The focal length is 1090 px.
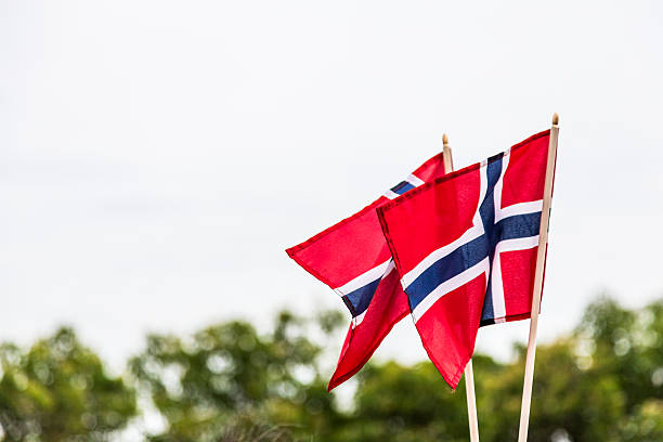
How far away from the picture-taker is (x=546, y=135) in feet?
25.4

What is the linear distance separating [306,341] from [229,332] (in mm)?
4045

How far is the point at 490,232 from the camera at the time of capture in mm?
7953

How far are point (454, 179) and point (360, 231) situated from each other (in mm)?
1183

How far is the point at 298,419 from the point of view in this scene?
4719 cm

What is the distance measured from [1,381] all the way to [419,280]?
1755 inches

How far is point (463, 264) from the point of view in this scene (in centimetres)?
793

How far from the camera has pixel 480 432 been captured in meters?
46.0

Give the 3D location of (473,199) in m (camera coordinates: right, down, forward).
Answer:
(1.03, -0.15, 7.89)

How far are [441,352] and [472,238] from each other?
88cm

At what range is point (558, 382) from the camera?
4425 centimetres

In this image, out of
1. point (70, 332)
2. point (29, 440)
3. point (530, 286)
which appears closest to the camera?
point (530, 286)

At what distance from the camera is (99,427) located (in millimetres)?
51281

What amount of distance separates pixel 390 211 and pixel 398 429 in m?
41.7

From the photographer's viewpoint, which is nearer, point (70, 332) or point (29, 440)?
point (29, 440)

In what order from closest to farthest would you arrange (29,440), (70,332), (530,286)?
(530,286) → (29,440) → (70,332)

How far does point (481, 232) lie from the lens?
26.0ft

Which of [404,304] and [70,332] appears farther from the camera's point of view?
[70,332]

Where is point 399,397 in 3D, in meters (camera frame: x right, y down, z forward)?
(3.02, 7.84, 48.50)

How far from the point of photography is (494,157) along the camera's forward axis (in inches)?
311

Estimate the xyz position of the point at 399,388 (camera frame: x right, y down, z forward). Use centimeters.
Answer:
(303, 749, 4875)

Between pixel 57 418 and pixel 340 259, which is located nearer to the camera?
pixel 340 259

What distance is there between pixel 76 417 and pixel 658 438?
84.1 feet
